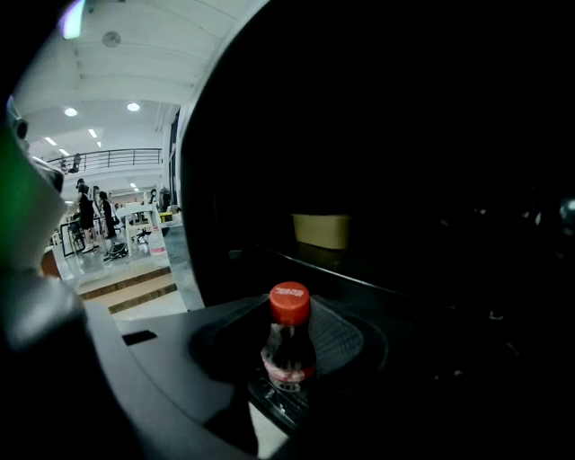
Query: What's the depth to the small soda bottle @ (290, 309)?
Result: 9.0 centimetres
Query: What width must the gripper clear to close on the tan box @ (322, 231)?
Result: 4.6 centimetres
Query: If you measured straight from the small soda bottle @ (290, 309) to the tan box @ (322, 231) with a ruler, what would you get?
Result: 11.6 centimetres
